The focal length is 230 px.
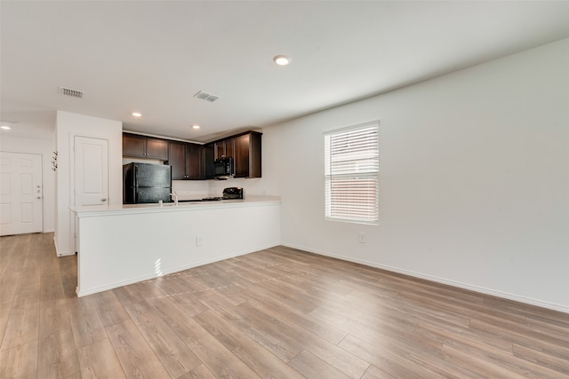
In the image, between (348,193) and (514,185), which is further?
(348,193)

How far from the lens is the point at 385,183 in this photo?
3182 millimetres

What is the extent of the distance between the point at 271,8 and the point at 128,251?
302 centimetres

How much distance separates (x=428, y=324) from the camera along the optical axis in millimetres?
1916

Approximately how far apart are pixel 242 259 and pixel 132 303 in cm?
167

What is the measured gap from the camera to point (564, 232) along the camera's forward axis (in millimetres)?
2055

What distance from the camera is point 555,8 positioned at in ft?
5.62

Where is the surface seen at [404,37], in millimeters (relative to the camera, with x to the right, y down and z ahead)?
(1064, -1342, 1993)

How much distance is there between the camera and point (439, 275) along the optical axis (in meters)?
2.72

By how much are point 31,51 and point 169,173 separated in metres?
2.79

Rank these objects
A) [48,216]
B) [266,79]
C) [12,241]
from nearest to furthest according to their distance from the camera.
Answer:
[266,79]
[12,241]
[48,216]

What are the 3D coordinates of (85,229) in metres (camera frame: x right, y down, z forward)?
(-2.20, 0.44, 2.50)

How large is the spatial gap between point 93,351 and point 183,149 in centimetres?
488

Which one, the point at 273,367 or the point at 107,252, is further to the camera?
the point at 107,252

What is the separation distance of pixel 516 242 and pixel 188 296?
3.43 m

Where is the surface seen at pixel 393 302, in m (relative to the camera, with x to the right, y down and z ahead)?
(1.10, 1.14, 2.28)

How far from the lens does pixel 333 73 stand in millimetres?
2602

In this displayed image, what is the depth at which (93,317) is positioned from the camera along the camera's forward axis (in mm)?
2047

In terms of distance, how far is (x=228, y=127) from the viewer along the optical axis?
482cm

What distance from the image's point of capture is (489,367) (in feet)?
4.76

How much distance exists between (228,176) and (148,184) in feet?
5.38

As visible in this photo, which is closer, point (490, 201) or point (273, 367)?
point (273, 367)

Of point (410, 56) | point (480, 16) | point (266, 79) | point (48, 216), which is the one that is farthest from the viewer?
point (48, 216)
